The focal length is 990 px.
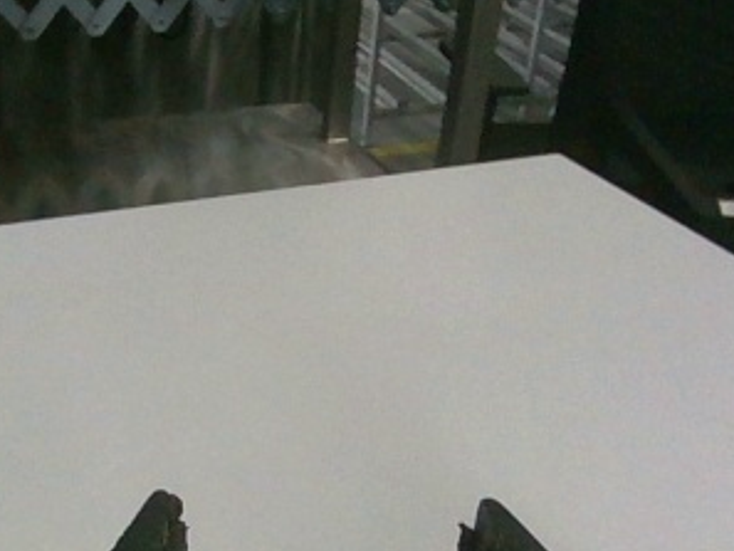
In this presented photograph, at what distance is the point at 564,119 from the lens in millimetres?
1362

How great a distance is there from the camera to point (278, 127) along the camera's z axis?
1.71 m

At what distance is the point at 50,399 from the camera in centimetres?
54.0

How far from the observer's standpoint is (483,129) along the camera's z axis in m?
1.38

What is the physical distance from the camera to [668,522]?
51.3 cm

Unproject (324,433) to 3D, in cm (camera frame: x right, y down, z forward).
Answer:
(-2.4, 8.7, 54.4)

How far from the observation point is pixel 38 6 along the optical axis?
156.0cm

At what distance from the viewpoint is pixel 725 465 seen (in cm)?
56.1

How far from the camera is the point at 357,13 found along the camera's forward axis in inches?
60.82

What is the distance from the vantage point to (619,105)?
1.30 metres
